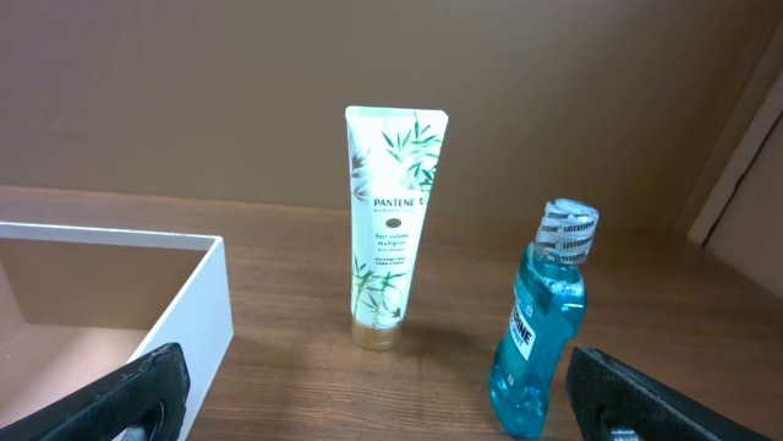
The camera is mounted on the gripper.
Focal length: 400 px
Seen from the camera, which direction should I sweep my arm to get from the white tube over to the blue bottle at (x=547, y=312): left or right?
Right.
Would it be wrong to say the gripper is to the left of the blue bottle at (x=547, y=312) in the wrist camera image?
No.
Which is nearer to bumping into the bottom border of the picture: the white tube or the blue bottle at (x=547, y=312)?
The blue bottle.
